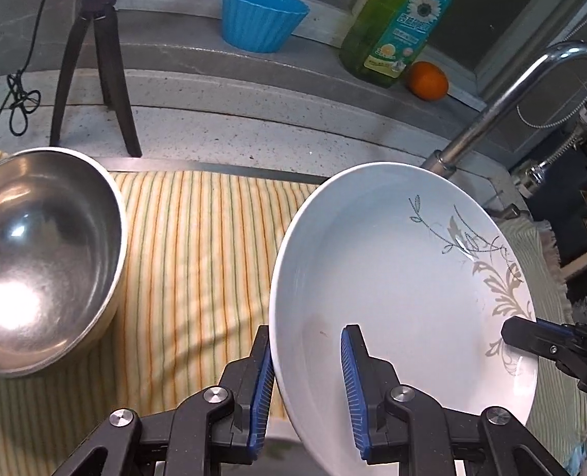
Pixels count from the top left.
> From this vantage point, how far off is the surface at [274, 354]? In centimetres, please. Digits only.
9.9
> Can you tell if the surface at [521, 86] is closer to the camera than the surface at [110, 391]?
No
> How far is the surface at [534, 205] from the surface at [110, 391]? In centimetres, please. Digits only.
72.6
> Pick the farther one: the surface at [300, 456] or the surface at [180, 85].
surface at [180, 85]
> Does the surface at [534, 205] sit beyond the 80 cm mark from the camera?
No
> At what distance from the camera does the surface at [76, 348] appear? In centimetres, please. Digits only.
12.0
